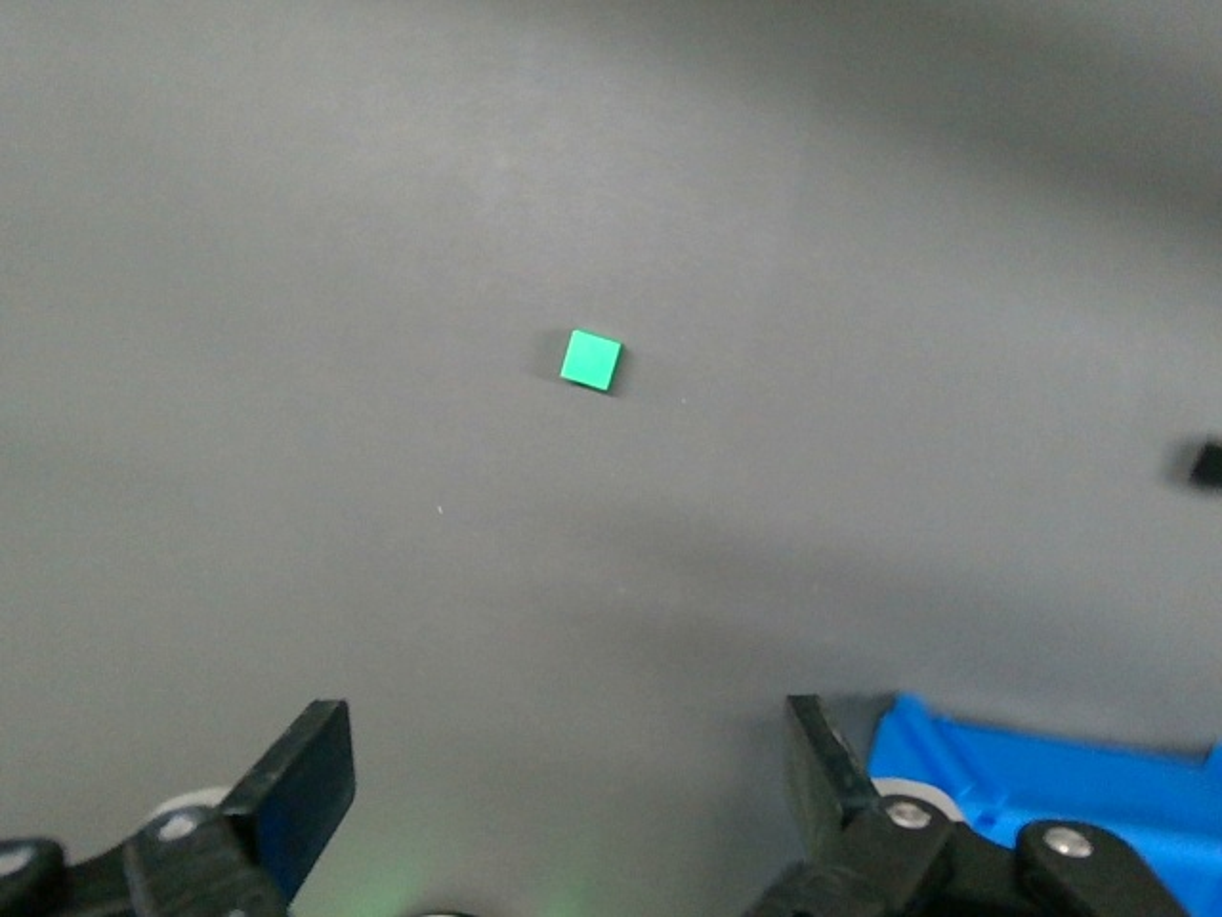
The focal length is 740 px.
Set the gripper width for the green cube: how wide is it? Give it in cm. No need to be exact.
About 4cm

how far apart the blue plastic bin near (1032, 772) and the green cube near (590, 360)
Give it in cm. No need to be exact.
About 45cm

